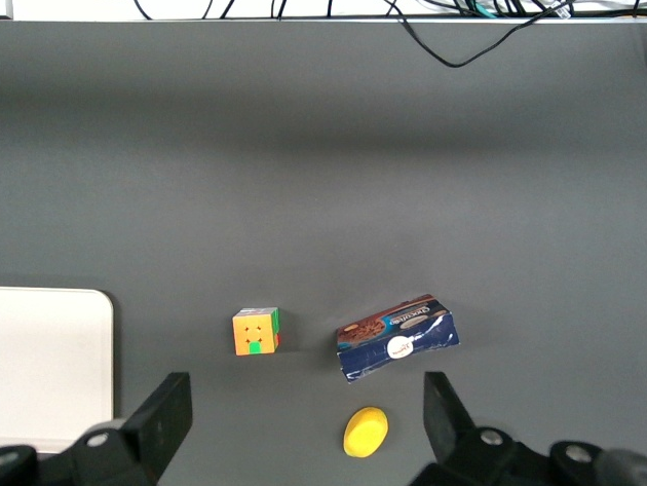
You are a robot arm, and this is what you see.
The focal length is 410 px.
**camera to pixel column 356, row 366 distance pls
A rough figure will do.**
52 cm

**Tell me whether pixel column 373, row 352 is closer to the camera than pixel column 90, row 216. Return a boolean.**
True

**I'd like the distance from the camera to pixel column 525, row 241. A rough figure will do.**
62 cm

